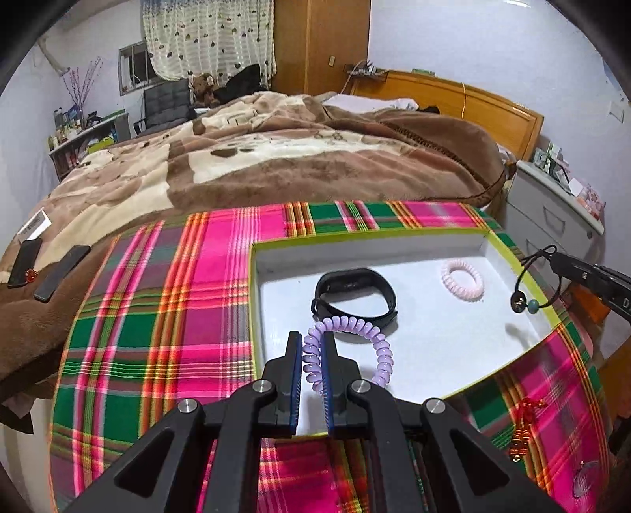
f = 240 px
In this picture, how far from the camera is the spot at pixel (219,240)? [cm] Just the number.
25.3

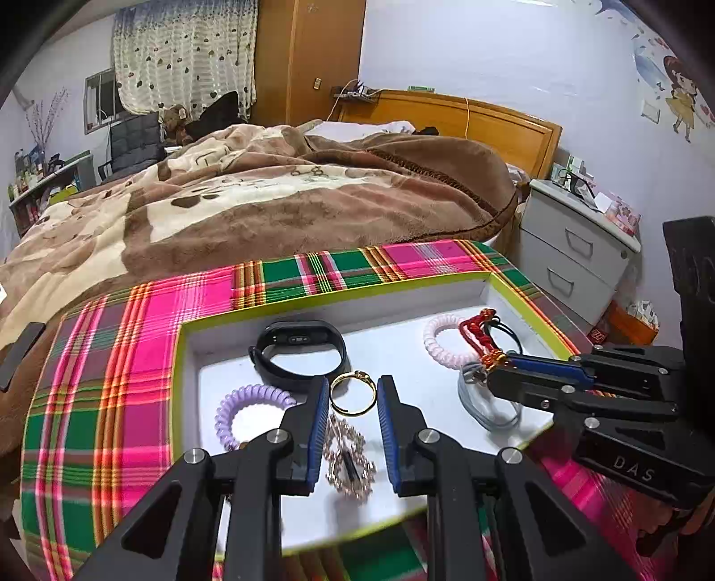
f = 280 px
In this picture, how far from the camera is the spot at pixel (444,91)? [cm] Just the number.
108.0

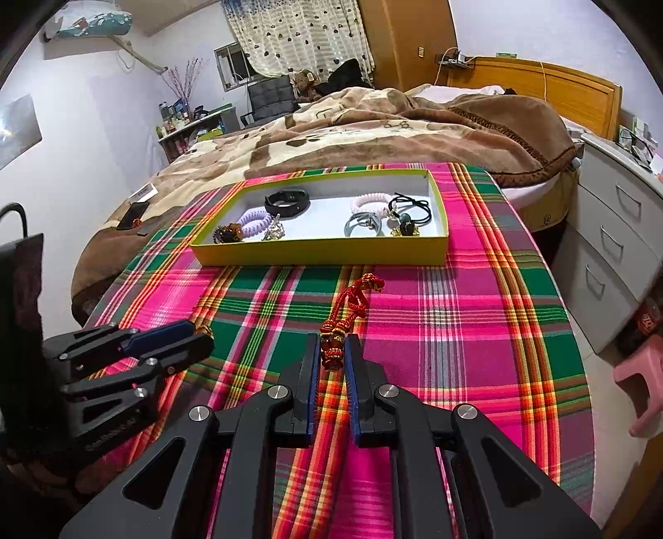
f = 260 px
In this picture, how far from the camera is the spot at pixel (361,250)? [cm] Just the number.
22.6

